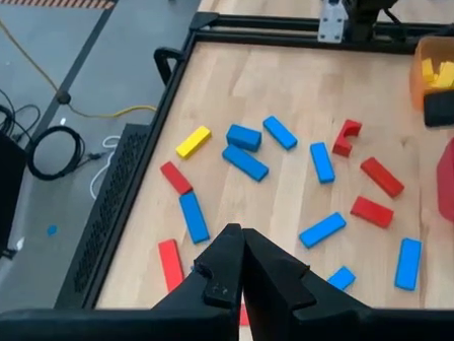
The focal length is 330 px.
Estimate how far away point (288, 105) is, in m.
0.67
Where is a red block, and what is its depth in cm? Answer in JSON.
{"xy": [373, 168], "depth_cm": 56.8}
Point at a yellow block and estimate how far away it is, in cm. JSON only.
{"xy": [200, 136], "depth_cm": 64.9}
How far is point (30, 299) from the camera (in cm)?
145.2
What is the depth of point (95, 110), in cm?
190.2
